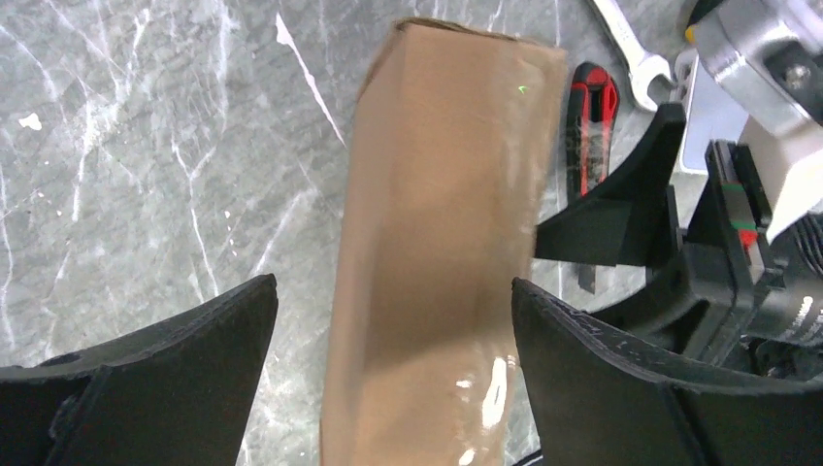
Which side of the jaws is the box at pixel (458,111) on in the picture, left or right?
right

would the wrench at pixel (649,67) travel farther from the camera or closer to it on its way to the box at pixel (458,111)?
closer

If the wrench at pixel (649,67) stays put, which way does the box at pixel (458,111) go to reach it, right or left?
right

